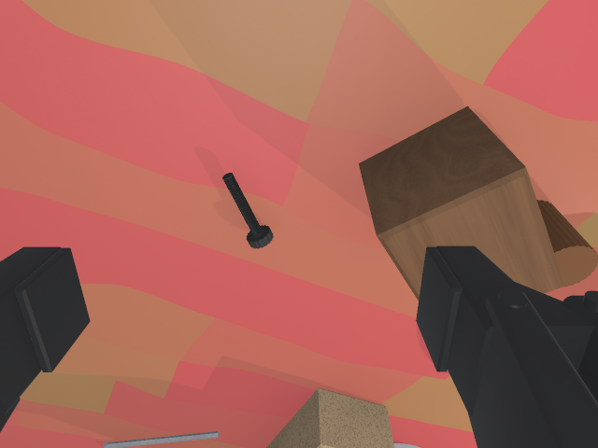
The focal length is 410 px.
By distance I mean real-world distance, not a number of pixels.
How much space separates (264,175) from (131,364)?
0.431 feet

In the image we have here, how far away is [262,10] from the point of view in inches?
4.36

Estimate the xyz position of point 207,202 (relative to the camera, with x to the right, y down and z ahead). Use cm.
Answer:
(-3.3, -0.8, 14.7)

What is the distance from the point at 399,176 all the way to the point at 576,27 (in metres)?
0.064

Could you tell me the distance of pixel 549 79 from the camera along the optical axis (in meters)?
0.121

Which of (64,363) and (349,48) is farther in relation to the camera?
(64,363)

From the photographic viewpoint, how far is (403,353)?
0.199m

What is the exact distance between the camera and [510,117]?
128 mm

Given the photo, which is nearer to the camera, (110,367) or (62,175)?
(62,175)

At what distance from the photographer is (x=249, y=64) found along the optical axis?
119 mm

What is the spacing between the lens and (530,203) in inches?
3.82

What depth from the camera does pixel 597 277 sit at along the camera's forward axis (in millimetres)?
169

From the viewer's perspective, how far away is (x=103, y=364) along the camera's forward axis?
205 mm

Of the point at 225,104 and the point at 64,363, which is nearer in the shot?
the point at 225,104

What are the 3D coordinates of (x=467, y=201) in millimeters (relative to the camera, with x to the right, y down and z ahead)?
(40, -5, 97)

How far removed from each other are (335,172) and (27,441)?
26.2 centimetres

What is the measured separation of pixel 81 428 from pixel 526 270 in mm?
258
